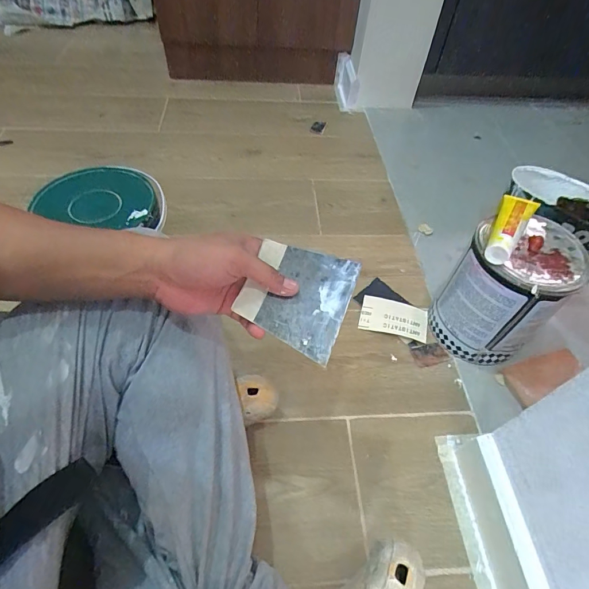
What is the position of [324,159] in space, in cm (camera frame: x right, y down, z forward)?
(8.2, -37.6, 106.6)

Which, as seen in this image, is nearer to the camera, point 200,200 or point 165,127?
point 200,200

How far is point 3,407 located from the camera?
345 mm

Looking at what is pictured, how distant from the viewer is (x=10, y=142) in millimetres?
1043

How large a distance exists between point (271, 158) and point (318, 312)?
811mm

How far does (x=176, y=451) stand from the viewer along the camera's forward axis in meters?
0.375

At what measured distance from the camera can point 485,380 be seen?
662 mm

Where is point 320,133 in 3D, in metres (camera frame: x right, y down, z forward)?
(0.078, -0.482, 1.148)

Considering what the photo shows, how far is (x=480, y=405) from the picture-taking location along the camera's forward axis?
0.668 meters

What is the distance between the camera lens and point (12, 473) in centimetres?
31.2

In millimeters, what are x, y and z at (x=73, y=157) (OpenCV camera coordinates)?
(-585, -364, 1015)

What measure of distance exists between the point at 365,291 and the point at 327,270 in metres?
0.384

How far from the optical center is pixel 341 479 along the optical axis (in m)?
0.544

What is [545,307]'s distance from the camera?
0.536 meters

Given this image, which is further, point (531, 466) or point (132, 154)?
point (132, 154)

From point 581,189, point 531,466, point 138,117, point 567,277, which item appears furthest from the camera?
point 138,117

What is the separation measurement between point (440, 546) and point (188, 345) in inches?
16.58

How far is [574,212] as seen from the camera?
0.627 metres

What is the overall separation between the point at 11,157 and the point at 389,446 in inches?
45.50

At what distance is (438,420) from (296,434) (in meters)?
0.226

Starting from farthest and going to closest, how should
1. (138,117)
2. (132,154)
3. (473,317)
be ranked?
(138,117)
(132,154)
(473,317)

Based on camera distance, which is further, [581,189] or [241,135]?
[241,135]

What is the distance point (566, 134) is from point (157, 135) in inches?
48.93
